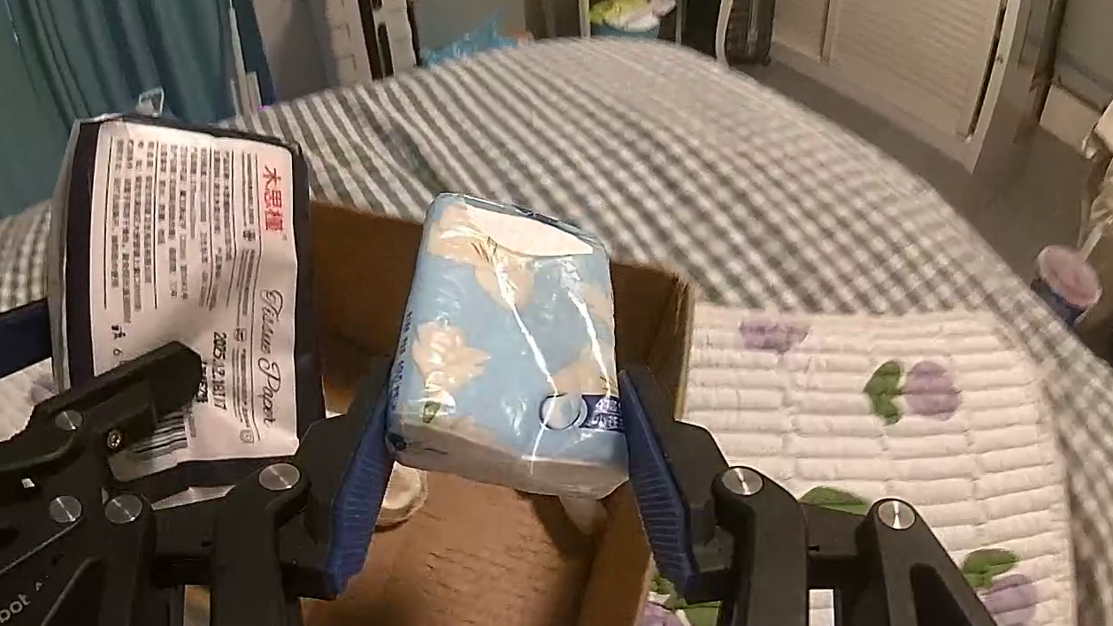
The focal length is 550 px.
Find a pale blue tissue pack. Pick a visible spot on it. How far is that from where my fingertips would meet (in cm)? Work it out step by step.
Where the fingertips would meet: pixel (514, 382), depth ~ 12.9 cm
Pale blue tissue pack: pixel (503, 367), depth ~ 10.8 cm
Ahead = object depth - fingertip depth = 10.8 - 12.9 = -2.1 cm
Right of the fingertips ~ -0.2 cm
Down from the fingertips ~ -0.9 cm
Distance = sqrt(ahead**2 + right**2 + down**2) = sqrt((-2.1)**2 + (-0.2)**2 + (-0.9)**2) = 2.3 cm
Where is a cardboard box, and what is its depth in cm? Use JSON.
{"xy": [484, 606], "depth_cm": 20.4}
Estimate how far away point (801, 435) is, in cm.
25.5
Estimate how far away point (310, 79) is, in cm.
198.1
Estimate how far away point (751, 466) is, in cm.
24.8
